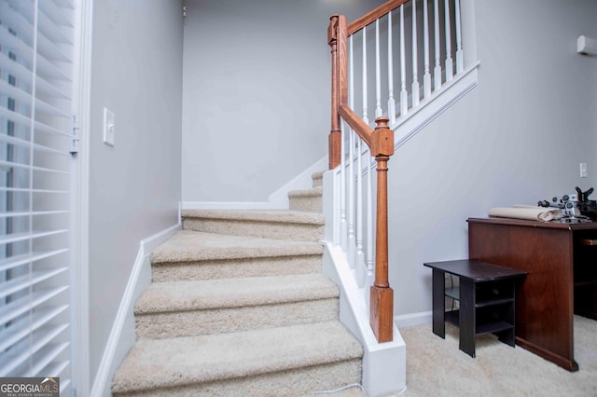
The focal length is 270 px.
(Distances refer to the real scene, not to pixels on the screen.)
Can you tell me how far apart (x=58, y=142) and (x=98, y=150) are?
126 millimetres

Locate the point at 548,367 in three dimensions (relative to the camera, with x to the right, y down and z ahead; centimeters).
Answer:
(122, 83, 133)

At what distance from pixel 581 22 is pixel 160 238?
12.0 feet

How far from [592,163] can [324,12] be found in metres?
2.74

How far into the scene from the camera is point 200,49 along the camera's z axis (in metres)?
2.40

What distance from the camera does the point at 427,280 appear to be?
1819mm

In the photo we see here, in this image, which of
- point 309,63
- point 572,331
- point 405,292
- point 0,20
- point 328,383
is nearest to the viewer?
point 0,20

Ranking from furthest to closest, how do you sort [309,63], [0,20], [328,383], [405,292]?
[309,63] → [405,292] → [328,383] → [0,20]

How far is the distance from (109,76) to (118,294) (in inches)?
32.4

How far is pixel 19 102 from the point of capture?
2.28ft

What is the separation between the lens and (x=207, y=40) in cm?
241

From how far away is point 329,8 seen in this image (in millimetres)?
2727

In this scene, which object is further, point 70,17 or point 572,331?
point 572,331

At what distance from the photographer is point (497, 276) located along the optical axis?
4.69ft

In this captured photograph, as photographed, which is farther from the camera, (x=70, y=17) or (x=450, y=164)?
(x=450, y=164)

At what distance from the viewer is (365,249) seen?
5.91ft

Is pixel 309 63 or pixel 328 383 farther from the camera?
pixel 309 63

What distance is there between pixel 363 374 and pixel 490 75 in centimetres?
216

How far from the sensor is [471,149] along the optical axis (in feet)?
6.31

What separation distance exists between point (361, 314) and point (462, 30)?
2.18 metres

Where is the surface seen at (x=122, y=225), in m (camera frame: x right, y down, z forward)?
(-0.72, 0.11, 1.11)

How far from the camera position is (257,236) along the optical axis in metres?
1.78

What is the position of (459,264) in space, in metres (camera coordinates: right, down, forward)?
(1.00, 0.41, 1.70)
